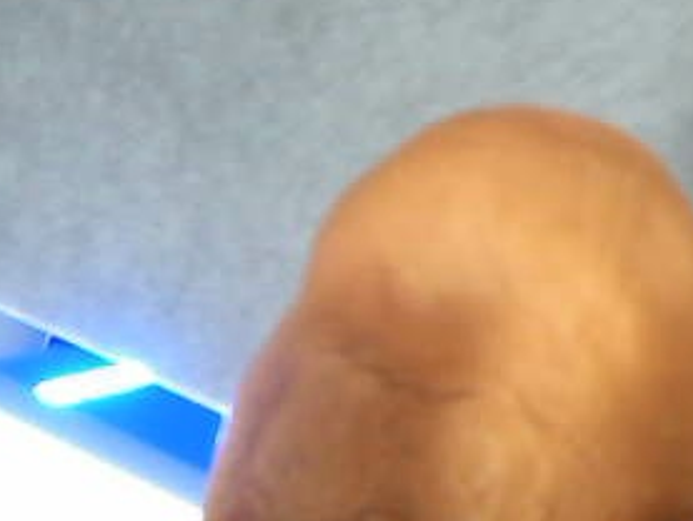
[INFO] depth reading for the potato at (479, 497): 10 cm
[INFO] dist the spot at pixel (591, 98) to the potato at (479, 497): 19 cm
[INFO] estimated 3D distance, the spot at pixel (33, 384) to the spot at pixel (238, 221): 8 cm
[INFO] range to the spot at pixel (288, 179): 29 cm
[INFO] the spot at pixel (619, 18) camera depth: 27 cm
